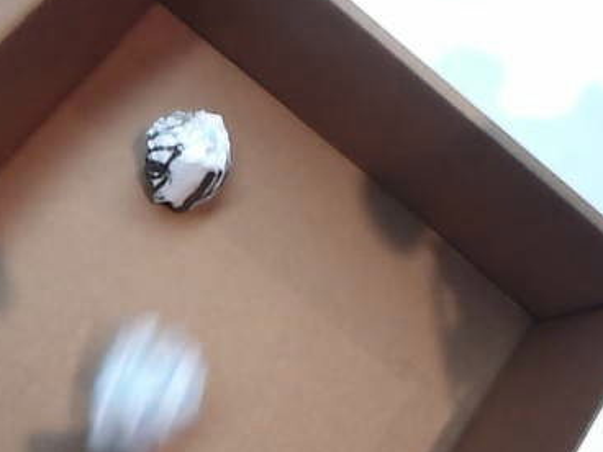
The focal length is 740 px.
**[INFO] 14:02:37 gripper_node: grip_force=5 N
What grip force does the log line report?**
The log line reports a grip force of 5 N.

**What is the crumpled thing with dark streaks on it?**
It looks like a crumpled wad of white material with black markings.

**How wide must the gripper open to fit around the darker black-and-white wad located at x=187, y=159?**
2.8 centimeters

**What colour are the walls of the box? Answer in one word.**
Brown

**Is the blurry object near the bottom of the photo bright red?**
No, it's whitish.

